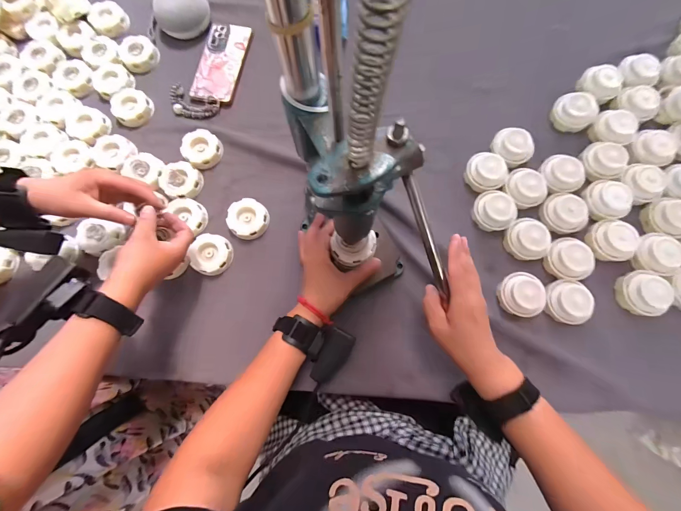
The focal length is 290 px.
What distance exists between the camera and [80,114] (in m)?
0.49

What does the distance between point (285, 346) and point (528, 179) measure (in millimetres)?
431

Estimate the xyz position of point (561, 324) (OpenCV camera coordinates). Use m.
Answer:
(0.326, 0.102, 0.428)

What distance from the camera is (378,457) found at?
0.820 ft

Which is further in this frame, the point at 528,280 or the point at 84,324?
the point at 528,280

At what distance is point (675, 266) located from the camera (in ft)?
1.35

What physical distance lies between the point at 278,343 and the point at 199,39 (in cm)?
57.6

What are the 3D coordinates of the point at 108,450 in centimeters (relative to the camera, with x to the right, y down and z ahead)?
(-31.2, 26.2, 39.1)

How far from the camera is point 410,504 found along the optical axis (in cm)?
21.4

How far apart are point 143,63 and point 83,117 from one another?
0.14 m

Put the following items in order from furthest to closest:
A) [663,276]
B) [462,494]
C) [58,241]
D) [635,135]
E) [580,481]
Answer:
[635,135] > [663,276] > [58,241] > [580,481] > [462,494]

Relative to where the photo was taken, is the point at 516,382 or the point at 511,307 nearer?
the point at 516,382

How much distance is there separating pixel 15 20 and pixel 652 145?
110.7 cm

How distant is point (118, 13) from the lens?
0.55 m

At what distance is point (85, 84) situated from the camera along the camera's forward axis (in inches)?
20.31

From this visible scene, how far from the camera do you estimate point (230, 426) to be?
303 millimetres

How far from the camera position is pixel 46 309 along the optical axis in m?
0.27

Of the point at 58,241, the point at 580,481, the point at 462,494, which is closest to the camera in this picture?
the point at 462,494

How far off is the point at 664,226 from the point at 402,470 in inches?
20.55

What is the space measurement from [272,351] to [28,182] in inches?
13.58

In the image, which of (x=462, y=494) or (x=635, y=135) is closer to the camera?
(x=462, y=494)

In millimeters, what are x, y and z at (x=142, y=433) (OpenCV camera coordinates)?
(-305, 275, 449)

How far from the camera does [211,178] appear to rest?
0.48 meters
